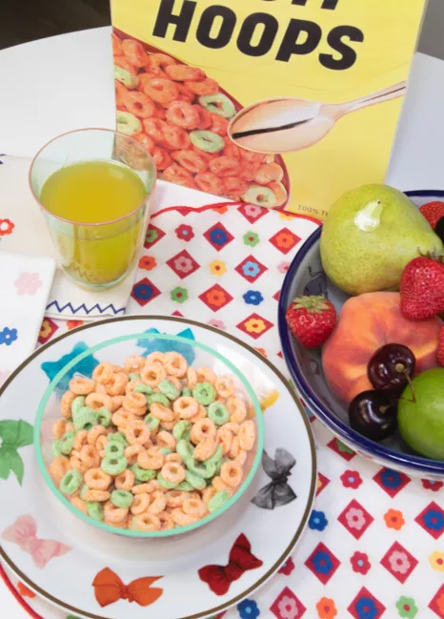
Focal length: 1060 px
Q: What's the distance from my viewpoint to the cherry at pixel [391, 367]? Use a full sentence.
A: The image puts the cherry at pixel [391, 367] at a depth of 63.2 cm.
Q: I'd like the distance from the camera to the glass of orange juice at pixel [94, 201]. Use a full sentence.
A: The camera's distance to the glass of orange juice at pixel [94, 201] comes out to 73.1 cm.
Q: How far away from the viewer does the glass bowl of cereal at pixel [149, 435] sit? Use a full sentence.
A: The camera depth at the glass bowl of cereal at pixel [149, 435] is 62.3 cm.
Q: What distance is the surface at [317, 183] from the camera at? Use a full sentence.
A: The surface at [317, 183] lies at roughly 75.9 cm from the camera.
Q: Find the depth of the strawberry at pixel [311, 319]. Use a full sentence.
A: The strawberry at pixel [311, 319] sits 66.1 cm from the camera.
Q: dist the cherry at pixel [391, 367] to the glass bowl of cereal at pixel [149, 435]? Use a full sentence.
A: A straight line from the cherry at pixel [391, 367] to the glass bowl of cereal at pixel [149, 435] would be 15.0 cm long.
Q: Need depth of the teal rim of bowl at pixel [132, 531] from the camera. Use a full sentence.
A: The teal rim of bowl at pixel [132, 531] is at a depth of 58.5 cm.
